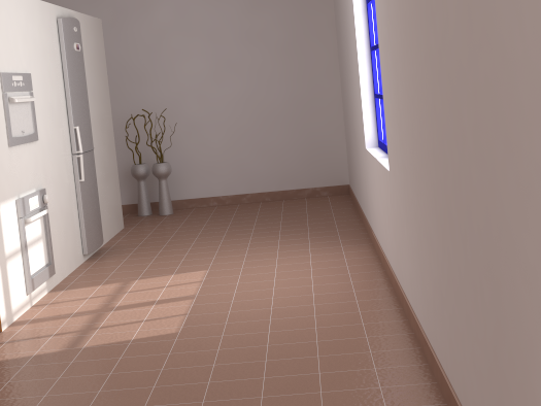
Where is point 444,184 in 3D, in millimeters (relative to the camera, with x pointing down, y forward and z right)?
(-61, 3050, 581)

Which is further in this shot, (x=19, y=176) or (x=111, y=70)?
(x=111, y=70)

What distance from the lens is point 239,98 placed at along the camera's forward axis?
966cm

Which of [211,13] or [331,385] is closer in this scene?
[331,385]

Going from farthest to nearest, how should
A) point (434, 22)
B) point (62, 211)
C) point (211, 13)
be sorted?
1. point (211, 13)
2. point (62, 211)
3. point (434, 22)

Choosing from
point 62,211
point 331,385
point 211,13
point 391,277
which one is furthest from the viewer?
point 211,13

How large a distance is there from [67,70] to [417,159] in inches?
158

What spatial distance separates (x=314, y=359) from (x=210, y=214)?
510cm

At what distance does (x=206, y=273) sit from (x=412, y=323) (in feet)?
7.10

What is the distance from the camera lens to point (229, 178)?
32.1 feet

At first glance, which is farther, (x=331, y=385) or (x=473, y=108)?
(x=331, y=385)

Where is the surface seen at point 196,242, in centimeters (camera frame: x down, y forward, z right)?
(33, 757, -61)

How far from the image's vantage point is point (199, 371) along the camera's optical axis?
4131mm

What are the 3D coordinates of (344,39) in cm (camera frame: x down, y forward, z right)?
(-146, 809, 66)

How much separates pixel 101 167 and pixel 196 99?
1938 mm

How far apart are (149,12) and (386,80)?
17.8ft

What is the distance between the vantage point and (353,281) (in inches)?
221

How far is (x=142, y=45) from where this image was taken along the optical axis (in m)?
9.62

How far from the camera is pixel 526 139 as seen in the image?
188 cm

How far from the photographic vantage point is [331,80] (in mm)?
9611

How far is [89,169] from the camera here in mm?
7309

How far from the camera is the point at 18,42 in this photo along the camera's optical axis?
233 inches

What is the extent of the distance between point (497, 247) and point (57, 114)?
4986 mm
